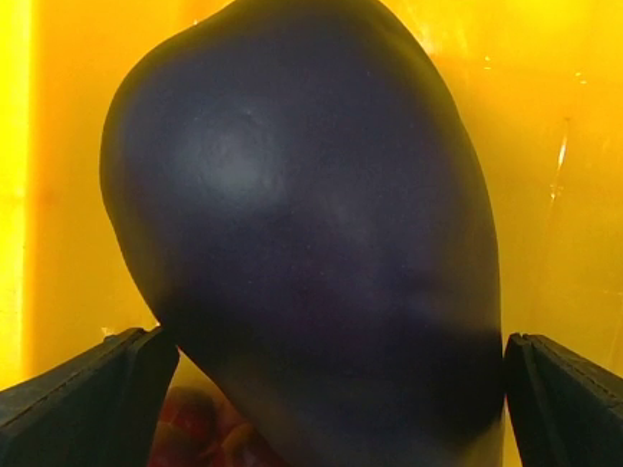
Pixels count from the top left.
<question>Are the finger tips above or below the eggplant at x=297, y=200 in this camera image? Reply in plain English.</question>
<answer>In the camera image, the finger tips are below the eggplant at x=297, y=200.</answer>
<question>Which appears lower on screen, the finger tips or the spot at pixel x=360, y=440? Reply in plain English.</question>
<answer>The spot at pixel x=360, y=440 is lower in the shot.</answer>
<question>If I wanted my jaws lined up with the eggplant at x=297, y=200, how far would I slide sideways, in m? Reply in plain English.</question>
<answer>Estimate: 0.005 metres to the left.</answer>
